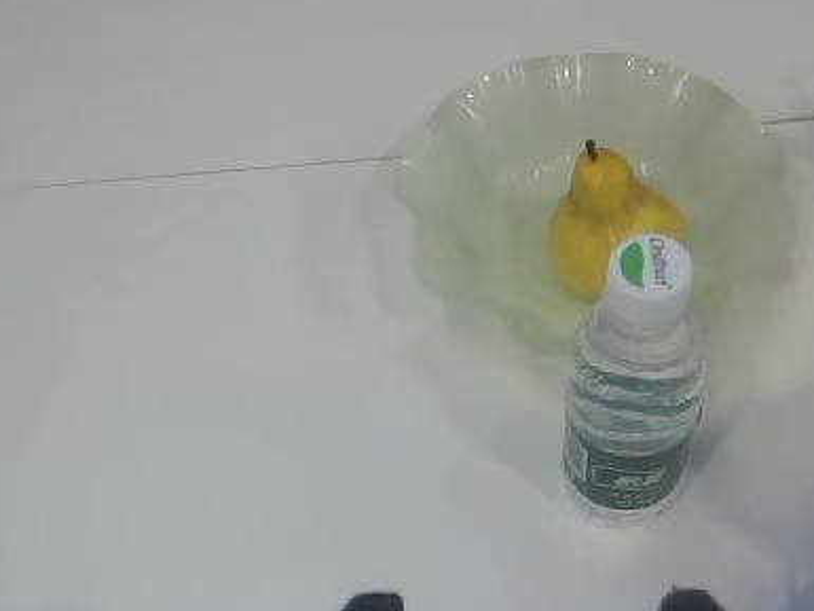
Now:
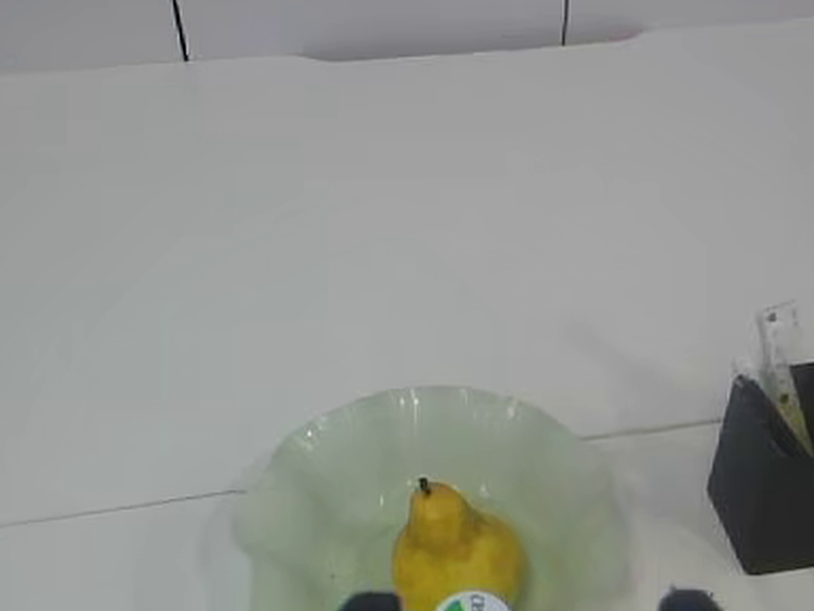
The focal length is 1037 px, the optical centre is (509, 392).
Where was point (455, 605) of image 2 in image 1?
[634, 246]
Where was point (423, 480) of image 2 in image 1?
[591, 144]
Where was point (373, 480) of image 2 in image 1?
[530, 153]
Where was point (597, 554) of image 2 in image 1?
[761, 235]
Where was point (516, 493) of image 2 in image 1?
[679, 173]
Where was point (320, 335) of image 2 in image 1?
[476, 1]
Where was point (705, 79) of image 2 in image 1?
out of view
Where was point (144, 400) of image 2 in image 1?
[300, 62]
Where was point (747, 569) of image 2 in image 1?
out of view
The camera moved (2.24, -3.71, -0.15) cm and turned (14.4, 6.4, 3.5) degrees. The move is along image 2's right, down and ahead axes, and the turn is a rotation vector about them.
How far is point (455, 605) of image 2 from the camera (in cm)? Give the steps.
Match in image 1: (634, 246)
Lens distortion: small
With the camera's turn undone = (634, 246) rotated by (-14.4, -6.4, -3.5) degrees = (516, 505)
Shift in y = 505 - 605 = -100 px
Pixels from centre = 505 - 392 = 113 px
Depth = (focal length * move down - pixels from centre * move ahead) / shift = (1037 * (-3.71) - 113 * (-0.15)) / (-100) = (-3847.27 - (-16.95)) / (-100) = -3830.32 / (-100) = 38.3 cm
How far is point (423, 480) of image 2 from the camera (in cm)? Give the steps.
Match in image 1: (591, 144)
Lens distortion: small
With the camera's turn undone = (591, 144) rotated by (-14.4, -6.4, -3.5) degrees = (467, 409)
Shift in y = 409 - 480 = -71 px
Pixels from centre = 409 - 392 = 17 px
Depth = (focal length * move down - pixels from centre * move ahead) / shift = (1037 * (-3.71) - 17 * (-0.15)) / (-71) = (-3847.27 - (-2.55)) / (-71) = -3844.72 / (-71) = 54.2 cm
